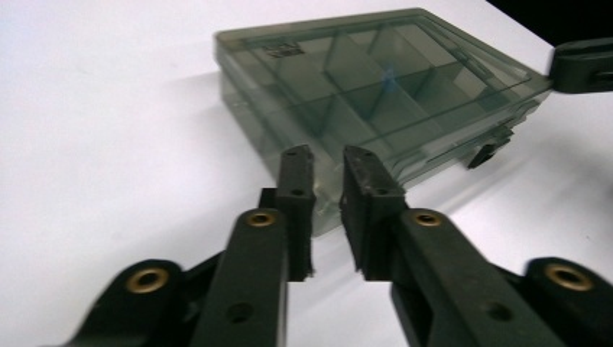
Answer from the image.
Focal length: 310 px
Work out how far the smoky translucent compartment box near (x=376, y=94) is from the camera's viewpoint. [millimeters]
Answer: roughly 218mm
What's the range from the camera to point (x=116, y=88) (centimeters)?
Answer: roughly 21.0cm
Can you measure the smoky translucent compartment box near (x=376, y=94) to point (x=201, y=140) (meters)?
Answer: roughly 0.122m
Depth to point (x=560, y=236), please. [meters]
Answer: roughly 0.225m
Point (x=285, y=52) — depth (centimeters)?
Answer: roughly 21.7cm
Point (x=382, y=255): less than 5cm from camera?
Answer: no
